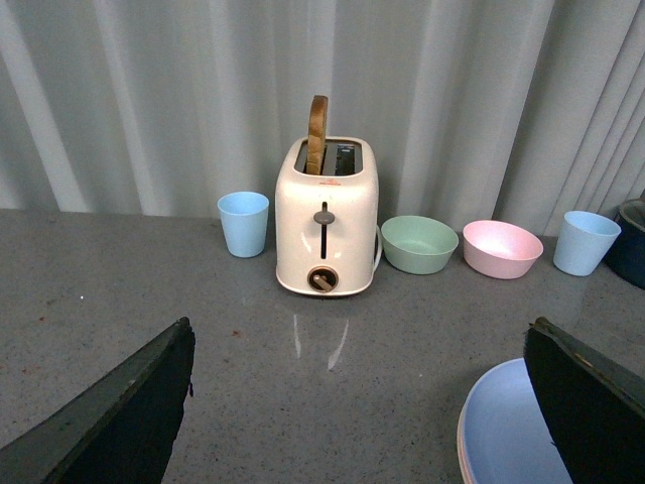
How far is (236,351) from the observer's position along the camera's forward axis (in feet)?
1.54

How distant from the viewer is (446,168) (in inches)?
27.39

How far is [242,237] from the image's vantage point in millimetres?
618

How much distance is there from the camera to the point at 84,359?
454 millimetres

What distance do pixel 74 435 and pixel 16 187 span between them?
882mm

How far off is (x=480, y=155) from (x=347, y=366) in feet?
1.33

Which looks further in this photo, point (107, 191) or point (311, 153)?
point (107, 191)

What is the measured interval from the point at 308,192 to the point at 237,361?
0.693 feet

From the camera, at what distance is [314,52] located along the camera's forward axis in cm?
58.9

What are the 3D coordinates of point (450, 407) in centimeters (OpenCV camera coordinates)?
(13.3, 16.5, 41.2)

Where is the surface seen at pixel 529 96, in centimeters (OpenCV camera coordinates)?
(32.3, -23.6, 62.2)

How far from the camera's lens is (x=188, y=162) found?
0.71 m

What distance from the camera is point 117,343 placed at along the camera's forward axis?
477 millimetres

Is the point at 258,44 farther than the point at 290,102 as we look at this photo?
No

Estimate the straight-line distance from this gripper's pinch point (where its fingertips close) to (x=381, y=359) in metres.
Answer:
0.39

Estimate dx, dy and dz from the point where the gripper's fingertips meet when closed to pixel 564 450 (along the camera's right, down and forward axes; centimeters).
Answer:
(4.4, 2.3, -1.5)

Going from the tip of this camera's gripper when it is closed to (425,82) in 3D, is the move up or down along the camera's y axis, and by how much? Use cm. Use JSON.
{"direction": "up", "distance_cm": 26.7}

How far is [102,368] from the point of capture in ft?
1.45

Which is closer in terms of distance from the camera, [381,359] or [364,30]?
[381,359]

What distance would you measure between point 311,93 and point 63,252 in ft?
1.54

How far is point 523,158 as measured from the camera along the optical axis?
2.192 feet

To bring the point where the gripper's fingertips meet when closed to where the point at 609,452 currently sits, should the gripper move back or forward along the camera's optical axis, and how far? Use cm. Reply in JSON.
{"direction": "back", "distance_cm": 2.7}

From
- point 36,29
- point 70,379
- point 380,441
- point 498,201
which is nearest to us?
point 380,441

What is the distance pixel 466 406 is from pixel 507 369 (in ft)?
0.26

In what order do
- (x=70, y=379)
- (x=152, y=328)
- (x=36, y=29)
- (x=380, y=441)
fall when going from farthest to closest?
(x=36, y=29) > (x=152, y=328) > (x=70, y=379) > (x=380, y=441)

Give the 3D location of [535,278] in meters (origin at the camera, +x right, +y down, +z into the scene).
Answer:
(0.330, 0.048, 0.619)

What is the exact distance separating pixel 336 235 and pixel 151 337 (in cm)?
25.6
